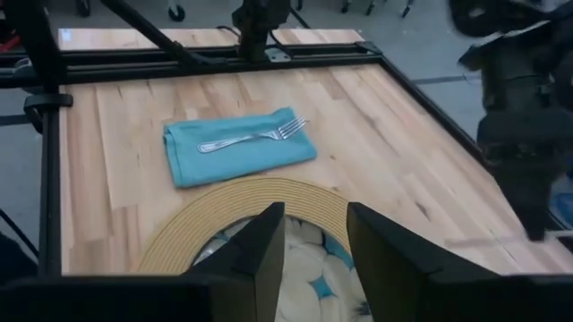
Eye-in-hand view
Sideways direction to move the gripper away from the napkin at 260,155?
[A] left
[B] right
[B] right
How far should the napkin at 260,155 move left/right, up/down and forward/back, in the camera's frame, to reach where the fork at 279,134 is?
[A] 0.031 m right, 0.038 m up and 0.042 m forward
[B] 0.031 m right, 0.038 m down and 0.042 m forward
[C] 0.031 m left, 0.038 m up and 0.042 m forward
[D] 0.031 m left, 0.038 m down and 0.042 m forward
[A] 0.031 m right, 0.038 m up and 0.042 m forward
